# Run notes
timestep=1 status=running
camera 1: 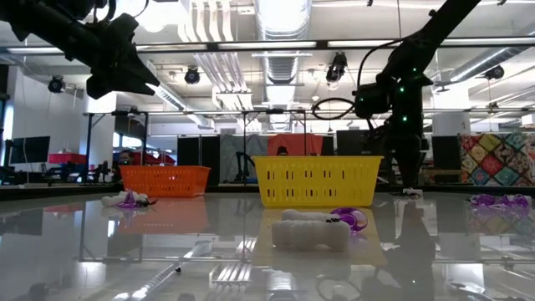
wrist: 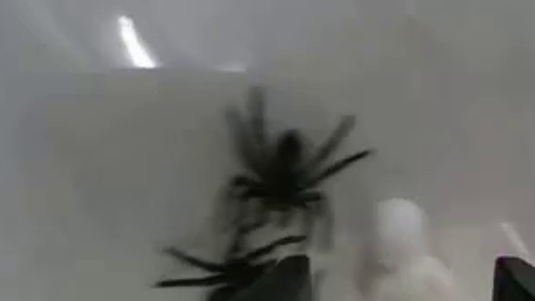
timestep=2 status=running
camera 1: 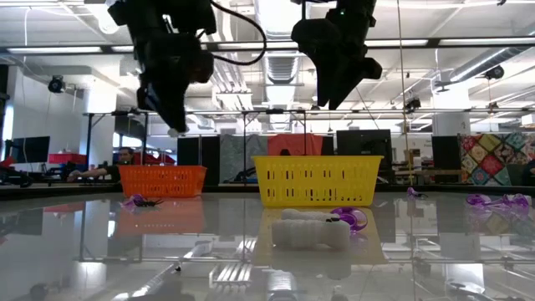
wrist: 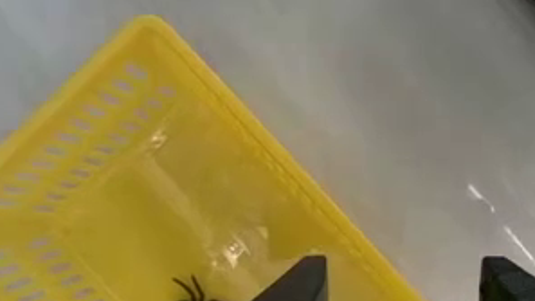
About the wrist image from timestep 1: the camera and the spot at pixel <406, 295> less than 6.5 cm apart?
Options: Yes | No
No
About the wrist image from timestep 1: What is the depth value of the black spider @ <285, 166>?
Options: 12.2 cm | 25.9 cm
12.2 cm
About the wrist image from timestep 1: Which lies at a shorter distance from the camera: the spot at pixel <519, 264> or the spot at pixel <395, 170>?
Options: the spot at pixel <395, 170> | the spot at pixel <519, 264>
the spot at pixel <519, 264>
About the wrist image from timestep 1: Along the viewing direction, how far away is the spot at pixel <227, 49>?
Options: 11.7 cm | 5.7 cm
11.7 cm
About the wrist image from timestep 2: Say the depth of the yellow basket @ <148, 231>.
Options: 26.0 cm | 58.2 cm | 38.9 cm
26.0 cm
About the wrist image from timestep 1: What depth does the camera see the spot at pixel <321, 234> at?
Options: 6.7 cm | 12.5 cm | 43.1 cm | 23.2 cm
12.5 cm
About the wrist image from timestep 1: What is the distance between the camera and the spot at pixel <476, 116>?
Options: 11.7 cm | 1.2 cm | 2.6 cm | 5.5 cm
11.7 cm
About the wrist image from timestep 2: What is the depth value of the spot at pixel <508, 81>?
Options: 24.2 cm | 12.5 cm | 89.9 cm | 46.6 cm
24.2 cm
